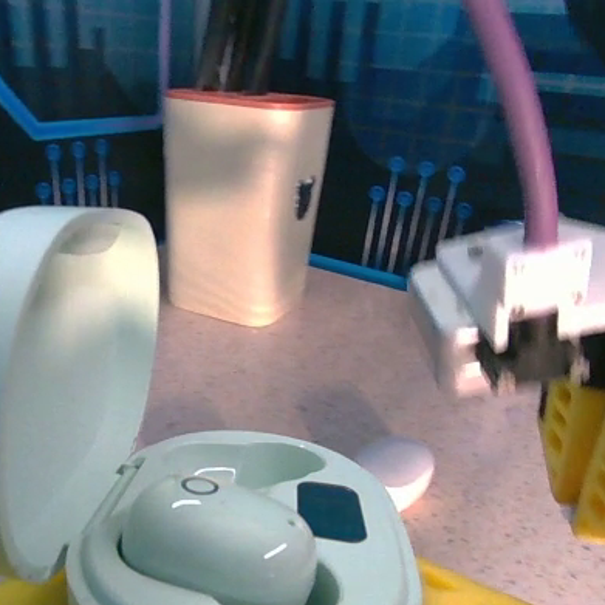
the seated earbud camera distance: 59mm.
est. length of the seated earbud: 20mm.
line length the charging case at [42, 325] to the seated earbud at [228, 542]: 38mm.
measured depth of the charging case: 77mm.
